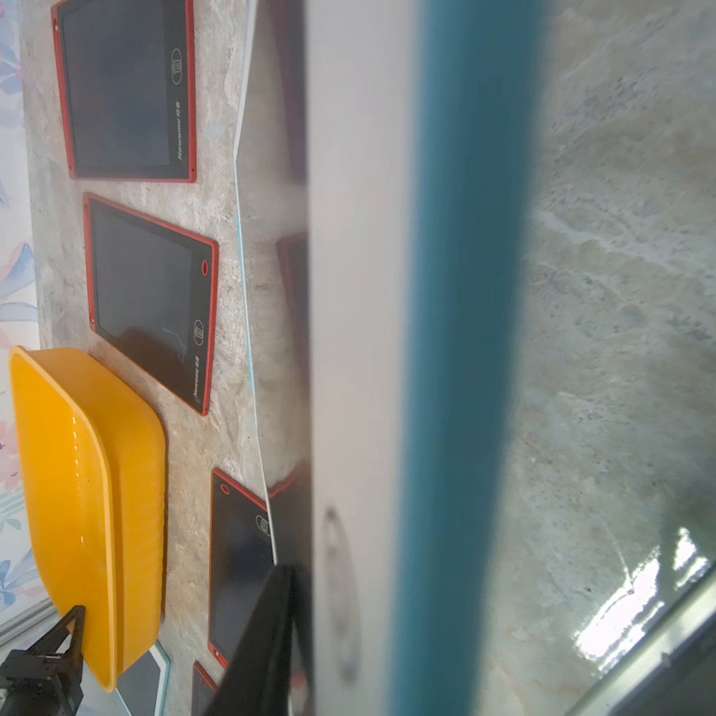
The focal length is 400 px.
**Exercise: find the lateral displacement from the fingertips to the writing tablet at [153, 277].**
17.6 cm to the left

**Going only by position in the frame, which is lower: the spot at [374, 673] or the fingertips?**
The spot at [374, 673]

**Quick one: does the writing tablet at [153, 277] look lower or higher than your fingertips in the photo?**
Higher

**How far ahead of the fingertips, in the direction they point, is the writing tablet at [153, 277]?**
Roughly 33.0 cm

